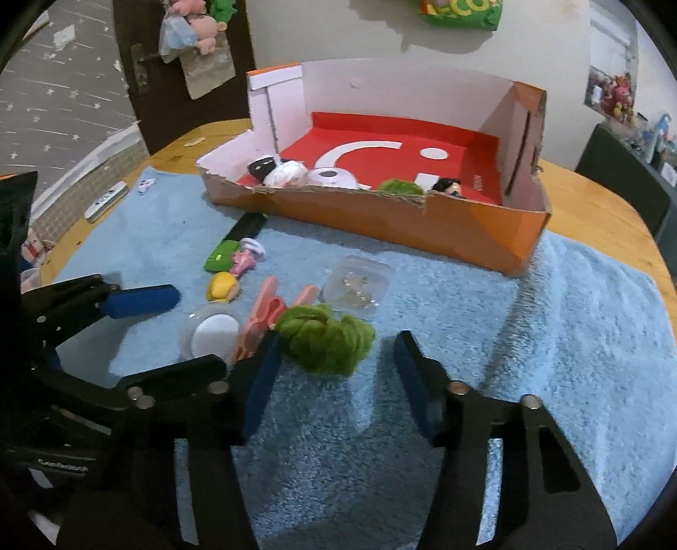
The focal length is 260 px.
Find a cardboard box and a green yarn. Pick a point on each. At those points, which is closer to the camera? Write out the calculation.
Cardboard box: at (487, 113), depth ≈ 22.7 cm
Green yarn: at (325, 344), depth ≈ 10.9 cm
Comparison: 10.9 < 22.7
Answer: green yarn
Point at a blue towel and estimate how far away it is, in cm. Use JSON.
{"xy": [337, 468], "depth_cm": 8.9}
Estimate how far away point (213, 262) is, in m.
0.168
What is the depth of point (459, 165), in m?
0.245
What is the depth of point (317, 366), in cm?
11.1
